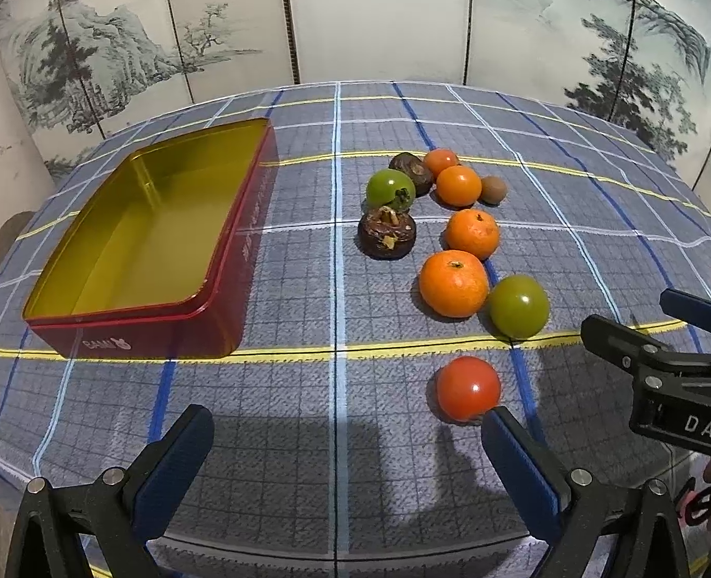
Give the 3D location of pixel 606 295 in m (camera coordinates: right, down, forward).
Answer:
(0.194, 0.001, 0.192)

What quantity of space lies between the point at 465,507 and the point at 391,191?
0.660 ft

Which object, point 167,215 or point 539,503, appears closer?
point 539,503

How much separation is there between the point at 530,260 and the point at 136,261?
1.046ft

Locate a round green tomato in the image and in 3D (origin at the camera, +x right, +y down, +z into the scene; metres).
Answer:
(518,306), at (0.086, 0.008, 0.154)

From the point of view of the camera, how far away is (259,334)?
0.18 meters

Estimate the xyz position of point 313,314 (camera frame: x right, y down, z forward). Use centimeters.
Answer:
(-2.5, 1.5, 18.9)

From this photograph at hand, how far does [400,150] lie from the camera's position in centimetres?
31.8

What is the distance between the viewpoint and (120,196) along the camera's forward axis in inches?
10.51

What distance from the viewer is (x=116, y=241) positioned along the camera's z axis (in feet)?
0.81

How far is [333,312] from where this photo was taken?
19.0 cm

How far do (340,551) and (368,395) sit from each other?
79mm

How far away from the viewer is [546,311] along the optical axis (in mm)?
157

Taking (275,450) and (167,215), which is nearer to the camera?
(275,450)

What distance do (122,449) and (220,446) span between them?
67mm

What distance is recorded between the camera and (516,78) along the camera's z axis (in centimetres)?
71.8

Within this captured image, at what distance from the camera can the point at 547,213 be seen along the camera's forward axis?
0.25m

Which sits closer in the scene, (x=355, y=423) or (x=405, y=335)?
(x=355, y=423)
